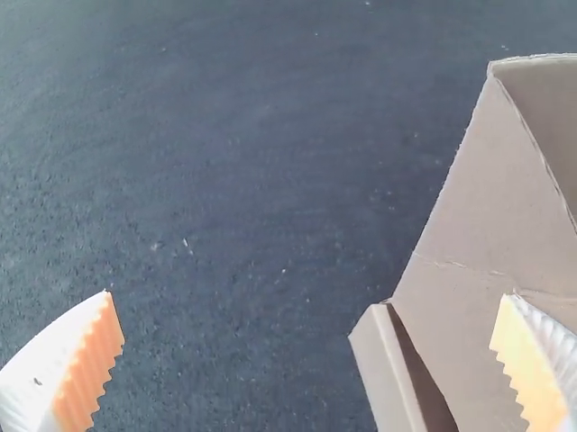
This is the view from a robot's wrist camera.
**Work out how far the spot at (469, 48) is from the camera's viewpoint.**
36.9 centimeters, roughly.

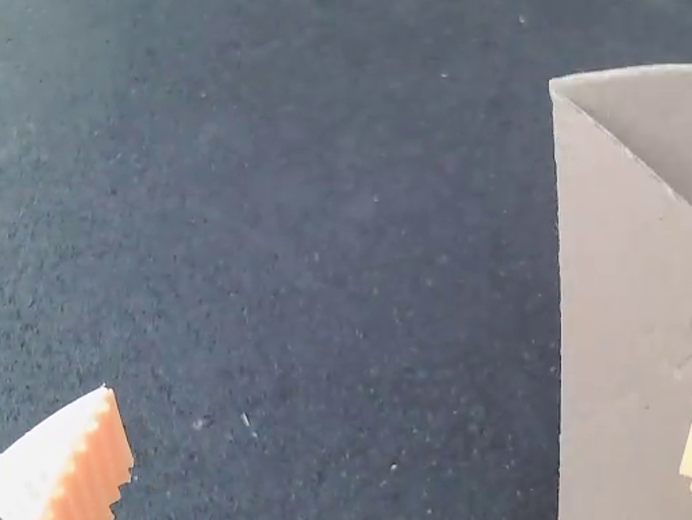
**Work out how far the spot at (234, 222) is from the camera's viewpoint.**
33.0 centimeters, roughly.

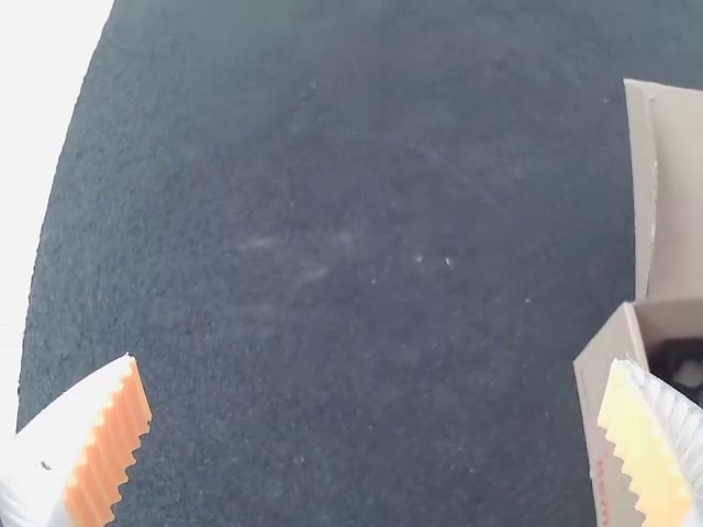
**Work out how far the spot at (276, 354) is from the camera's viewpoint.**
37.6 centimeters, roughly.

